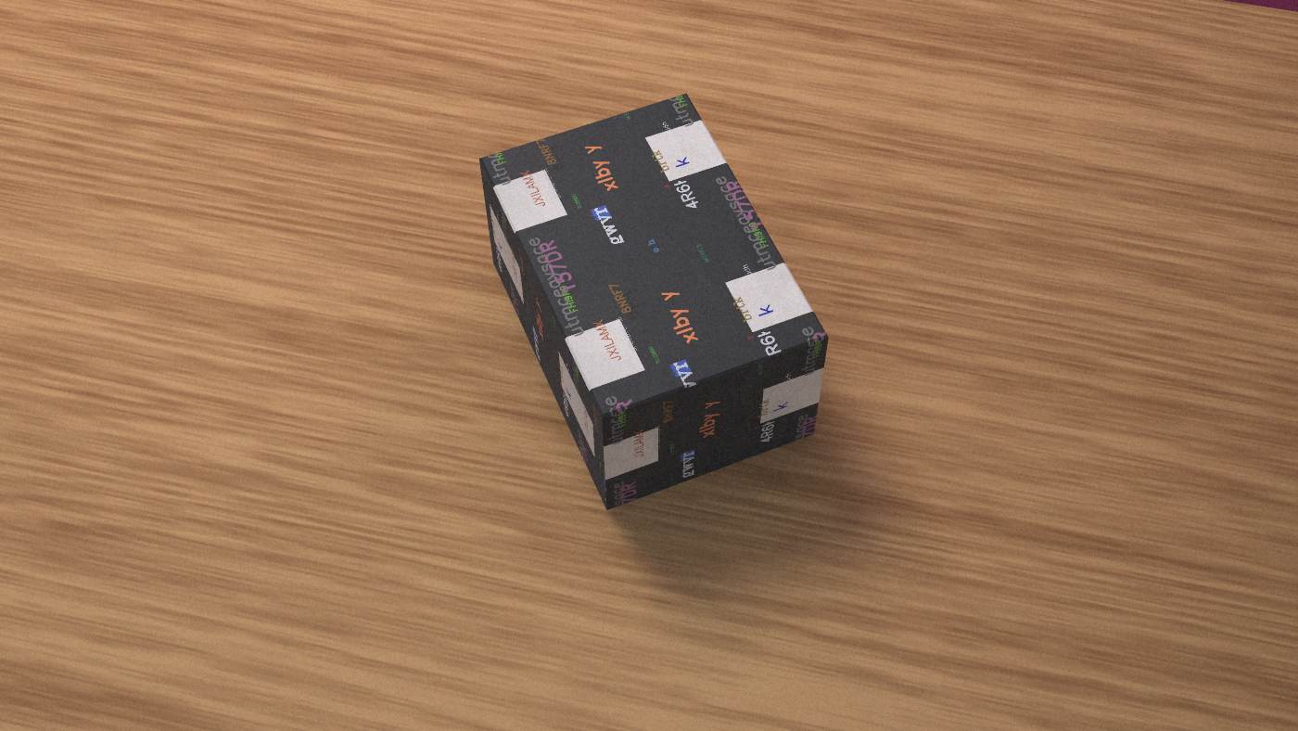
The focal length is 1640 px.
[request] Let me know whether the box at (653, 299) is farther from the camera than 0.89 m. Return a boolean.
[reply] False
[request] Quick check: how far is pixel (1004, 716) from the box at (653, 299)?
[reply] 0.176 m.
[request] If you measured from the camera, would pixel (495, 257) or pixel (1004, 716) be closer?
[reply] Pixel (1004, 716).
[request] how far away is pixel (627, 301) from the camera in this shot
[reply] 0.543 m.
